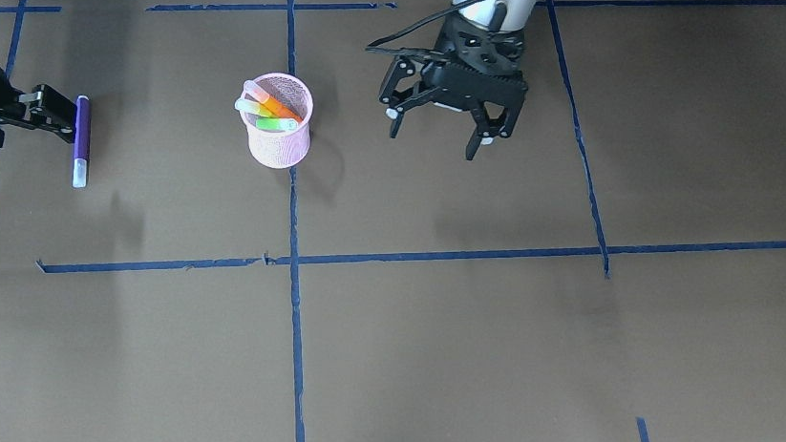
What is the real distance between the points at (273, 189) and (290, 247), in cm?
8.5
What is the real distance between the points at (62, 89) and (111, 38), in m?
0.105
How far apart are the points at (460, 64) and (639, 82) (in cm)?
45.6
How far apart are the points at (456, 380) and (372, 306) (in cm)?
13.1
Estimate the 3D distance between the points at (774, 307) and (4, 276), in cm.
96.8
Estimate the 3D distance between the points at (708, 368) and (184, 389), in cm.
63.1
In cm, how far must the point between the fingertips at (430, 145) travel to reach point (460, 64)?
13.6
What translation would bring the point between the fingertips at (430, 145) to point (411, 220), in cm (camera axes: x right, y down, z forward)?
-1.1, 9.2, 10.4
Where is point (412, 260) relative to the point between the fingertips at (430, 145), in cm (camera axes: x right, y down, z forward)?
-1.2, 14.2, 7.9
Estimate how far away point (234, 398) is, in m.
0.765
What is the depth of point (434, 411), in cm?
77.0
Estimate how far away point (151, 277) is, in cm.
81.8
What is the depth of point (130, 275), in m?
0.819
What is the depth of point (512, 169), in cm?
90.3
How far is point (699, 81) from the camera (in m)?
0.973
